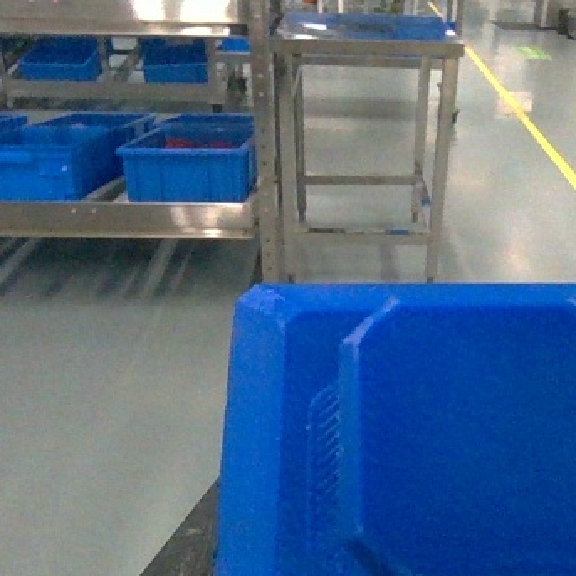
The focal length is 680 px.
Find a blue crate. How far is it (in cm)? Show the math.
Position in the image: (162, 175)
Endpoints: (121, 158), (252, 158)
Size in pixels = 252 − 121 = 131 px
Physical size ≈ 36.5 cm
Distance = focal length × physical size ÷ size in pixels = 680 × 36.5 ÷ 131 = 189.5 cm
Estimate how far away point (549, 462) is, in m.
0.063
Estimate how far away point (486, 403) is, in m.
0.065
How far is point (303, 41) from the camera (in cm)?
190.4
